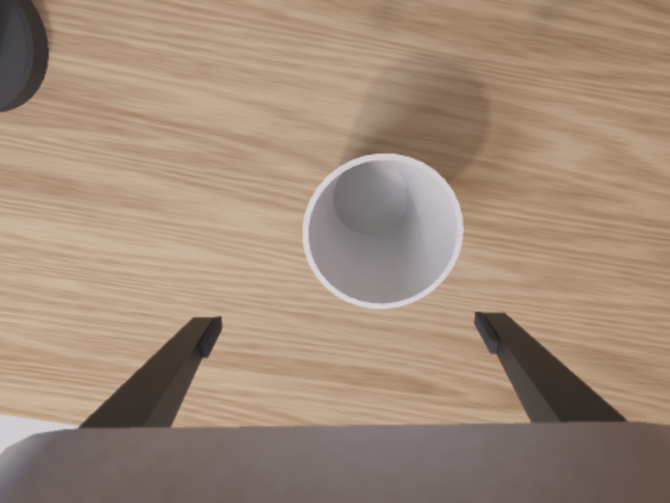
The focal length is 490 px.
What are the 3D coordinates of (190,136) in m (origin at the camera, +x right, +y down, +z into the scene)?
(-0.098, -0.078, 0.334)

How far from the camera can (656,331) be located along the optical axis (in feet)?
1.241

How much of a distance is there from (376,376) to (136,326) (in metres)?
0.190

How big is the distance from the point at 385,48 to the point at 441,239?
0.134m

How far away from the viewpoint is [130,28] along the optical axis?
314 millimetres

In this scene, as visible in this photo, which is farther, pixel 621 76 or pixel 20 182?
pixel 20 182

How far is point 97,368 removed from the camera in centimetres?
38.8

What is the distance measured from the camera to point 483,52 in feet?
1.043

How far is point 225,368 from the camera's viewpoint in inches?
15.27

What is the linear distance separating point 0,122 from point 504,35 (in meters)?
0.338

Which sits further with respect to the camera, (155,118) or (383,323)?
(383,323)

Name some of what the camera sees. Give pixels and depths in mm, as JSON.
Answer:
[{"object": "cup", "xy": [383, 231], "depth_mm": 350}]

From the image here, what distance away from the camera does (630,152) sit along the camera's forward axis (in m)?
0.337

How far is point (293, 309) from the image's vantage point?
1.223ft

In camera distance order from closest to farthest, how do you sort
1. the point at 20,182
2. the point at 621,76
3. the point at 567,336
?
the point at 621,76 → the point at 20,182 → the point at 567,336

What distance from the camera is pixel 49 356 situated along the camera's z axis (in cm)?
38.5

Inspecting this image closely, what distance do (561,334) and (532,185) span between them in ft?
0.399

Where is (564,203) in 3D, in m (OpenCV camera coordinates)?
(0.162, -0.034, 0.348)
